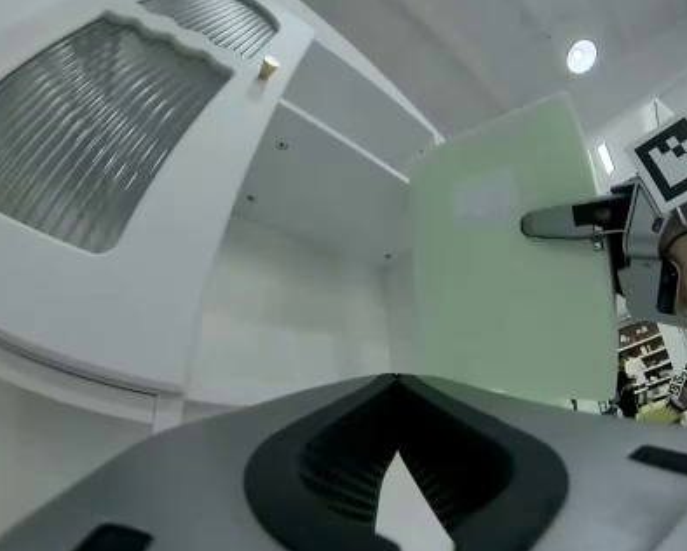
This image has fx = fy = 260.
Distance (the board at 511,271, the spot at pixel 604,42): 546.0cm
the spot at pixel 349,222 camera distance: 49.0cm
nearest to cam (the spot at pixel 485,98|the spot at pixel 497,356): the spot at pixel 497,356
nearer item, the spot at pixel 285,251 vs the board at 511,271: the board at 511,271
